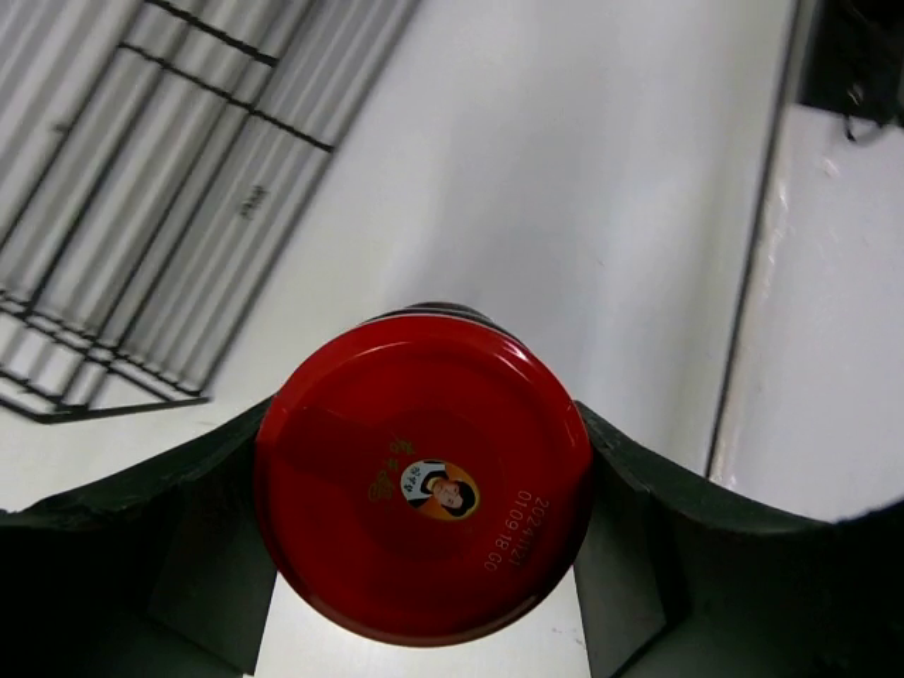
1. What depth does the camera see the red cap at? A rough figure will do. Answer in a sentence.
The red cap is at a depth of 4 in.
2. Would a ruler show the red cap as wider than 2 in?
Yes
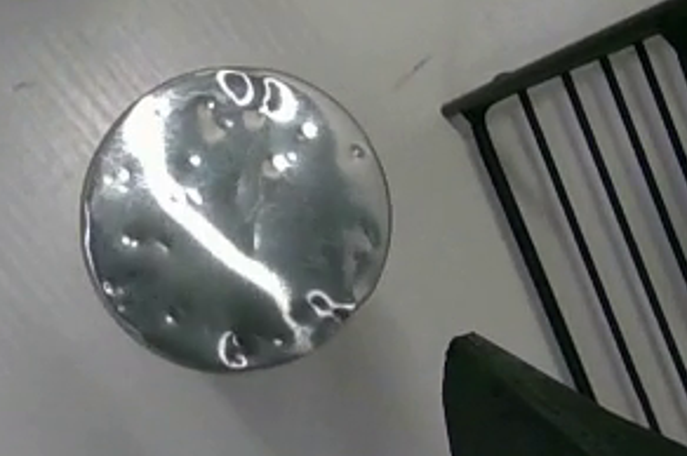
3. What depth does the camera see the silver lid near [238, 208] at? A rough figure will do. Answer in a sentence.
The silver lid near [238, 208] is at a depth of 7 in.
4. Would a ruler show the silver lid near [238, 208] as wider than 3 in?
No
